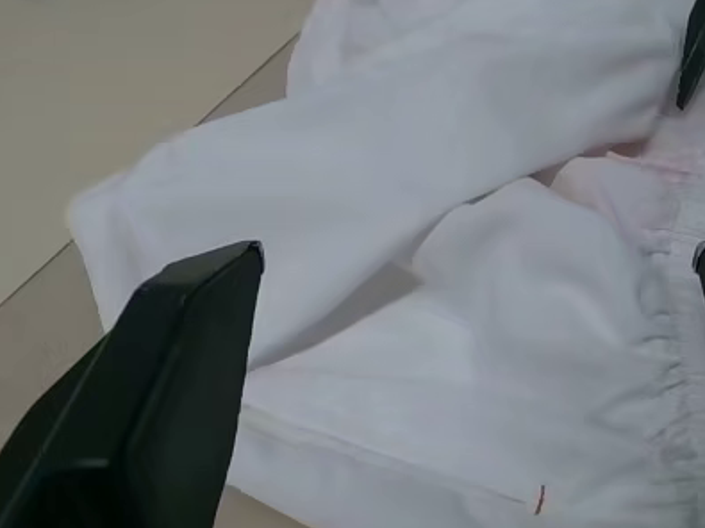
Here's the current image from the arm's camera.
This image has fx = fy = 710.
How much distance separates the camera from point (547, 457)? Looks like 22.4 centimetres.
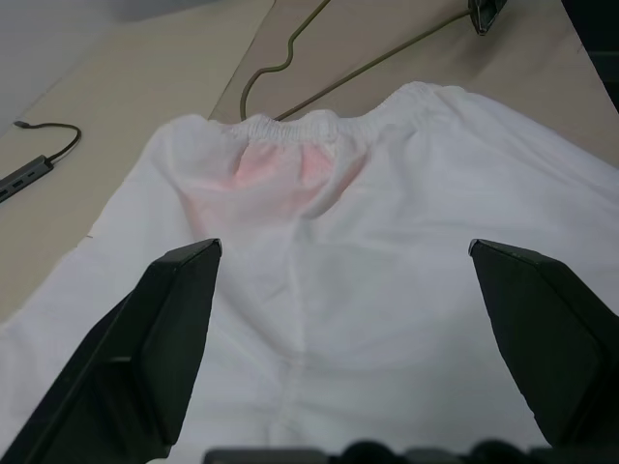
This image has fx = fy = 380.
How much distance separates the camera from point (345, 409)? Looks like 20.9 centimetres.
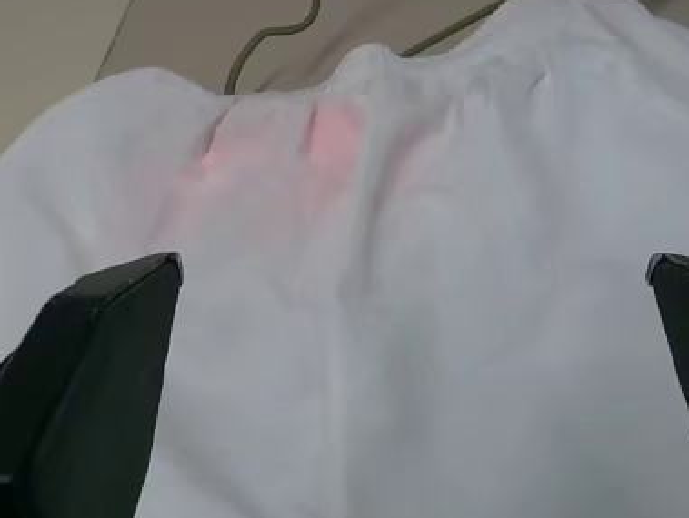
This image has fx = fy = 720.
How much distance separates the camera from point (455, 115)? Looks like 31.5 centimetres.
